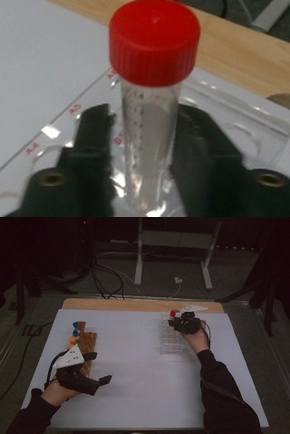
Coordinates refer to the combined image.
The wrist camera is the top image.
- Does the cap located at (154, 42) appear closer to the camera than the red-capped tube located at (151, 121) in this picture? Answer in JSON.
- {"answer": true}
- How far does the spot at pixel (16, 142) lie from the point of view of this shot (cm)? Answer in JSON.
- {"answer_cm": 19.4}
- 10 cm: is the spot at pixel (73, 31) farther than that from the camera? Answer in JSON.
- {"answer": true}
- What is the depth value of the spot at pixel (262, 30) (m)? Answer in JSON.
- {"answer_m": 1.262}
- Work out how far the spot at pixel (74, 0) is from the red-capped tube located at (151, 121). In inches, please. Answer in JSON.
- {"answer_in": 11.7}
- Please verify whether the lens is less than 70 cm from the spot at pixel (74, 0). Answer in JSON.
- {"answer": true}
